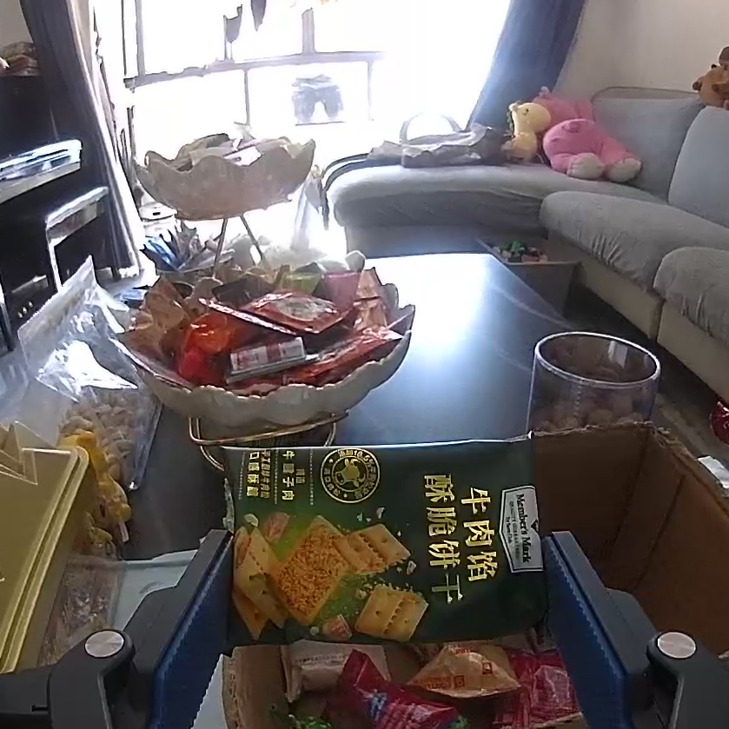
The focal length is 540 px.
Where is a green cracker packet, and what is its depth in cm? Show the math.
Pixel: (417, 542)
Edges: (233, 548), (539, 537)
Apparent size = √((539 − 233)² + (548 − 537)²) = 306 px
True size ≈ 6.6 cm
Distance = focal length × true size ÷ apparent size = 540 × 6.6 ÷ 306 = 11.6 cm
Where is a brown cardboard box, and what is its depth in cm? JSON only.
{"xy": [648, 515], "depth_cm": 28.6}
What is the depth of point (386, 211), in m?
1.794
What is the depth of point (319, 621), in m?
0.104
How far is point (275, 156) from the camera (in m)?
0.446
